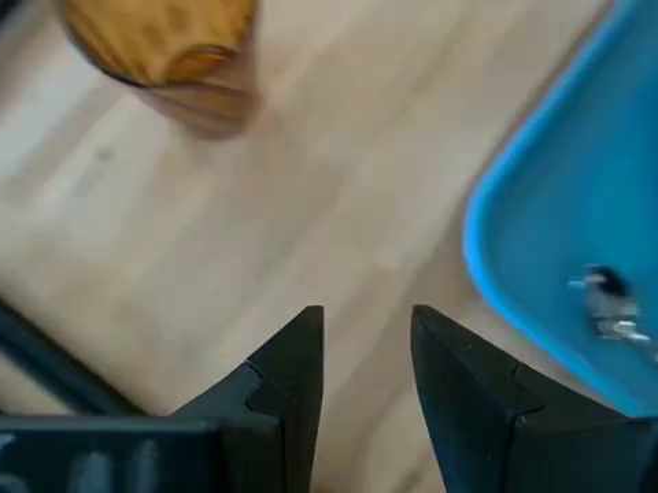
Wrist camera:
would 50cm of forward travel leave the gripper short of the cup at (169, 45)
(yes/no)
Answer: no
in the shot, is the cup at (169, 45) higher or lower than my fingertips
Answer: higher
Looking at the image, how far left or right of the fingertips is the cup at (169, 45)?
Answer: 0.118m left
